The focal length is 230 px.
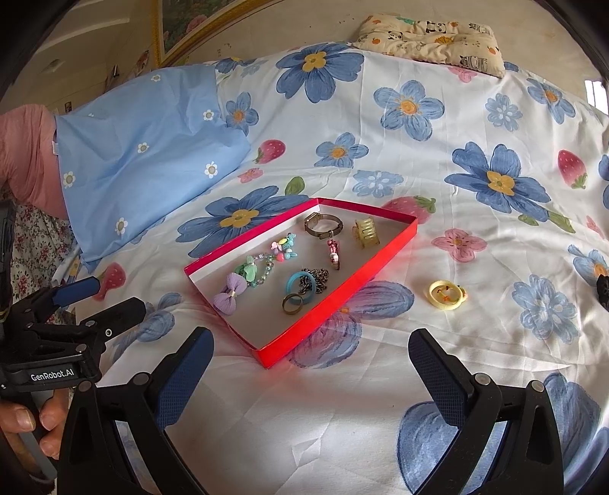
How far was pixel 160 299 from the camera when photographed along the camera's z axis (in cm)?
28.0

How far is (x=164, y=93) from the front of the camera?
57.5 centimetres

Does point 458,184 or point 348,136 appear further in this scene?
point 348,136

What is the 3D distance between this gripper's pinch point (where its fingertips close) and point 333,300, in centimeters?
8.6

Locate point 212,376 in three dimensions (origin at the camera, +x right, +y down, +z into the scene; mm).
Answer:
(-77, 93, 160)

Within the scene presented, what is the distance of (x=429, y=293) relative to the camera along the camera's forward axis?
212mm

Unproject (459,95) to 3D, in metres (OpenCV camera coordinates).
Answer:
(0.376, -0.411, 0.381)

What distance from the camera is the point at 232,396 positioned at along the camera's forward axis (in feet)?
0.47

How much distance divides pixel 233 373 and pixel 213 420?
0.149 feet

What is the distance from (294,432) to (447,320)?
162mm

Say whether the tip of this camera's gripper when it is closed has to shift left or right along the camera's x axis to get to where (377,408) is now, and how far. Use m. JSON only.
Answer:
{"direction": "right", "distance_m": 0.044}

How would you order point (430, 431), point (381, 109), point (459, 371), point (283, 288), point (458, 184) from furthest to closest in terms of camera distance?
point (381, 109)
point (458, 184)
point (283, 288)
point (430, 431)
point (459, 371)

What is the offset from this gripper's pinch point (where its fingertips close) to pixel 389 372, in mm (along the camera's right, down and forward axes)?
(59, 47, 25)

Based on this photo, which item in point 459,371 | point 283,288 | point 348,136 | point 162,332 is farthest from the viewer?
point 348,136

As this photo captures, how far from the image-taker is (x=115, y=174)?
0.52 m

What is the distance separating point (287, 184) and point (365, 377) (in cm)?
48.8

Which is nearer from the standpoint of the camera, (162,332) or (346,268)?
(162,332)

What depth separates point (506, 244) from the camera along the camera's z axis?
0.25m

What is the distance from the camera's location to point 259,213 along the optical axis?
1.534ft

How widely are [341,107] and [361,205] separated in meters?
0.34

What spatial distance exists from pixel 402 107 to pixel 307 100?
264mm

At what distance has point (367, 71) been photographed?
0.44 metres

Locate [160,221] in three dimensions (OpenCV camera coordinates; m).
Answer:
(-0.397, -0.103, 0.528)

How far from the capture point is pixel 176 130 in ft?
2.11

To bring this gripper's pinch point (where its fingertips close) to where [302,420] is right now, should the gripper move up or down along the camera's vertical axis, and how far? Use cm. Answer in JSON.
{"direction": "down", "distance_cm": 6.5}

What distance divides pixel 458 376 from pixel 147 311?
0.34 metres

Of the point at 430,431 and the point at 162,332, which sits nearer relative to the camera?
the point at 430,431
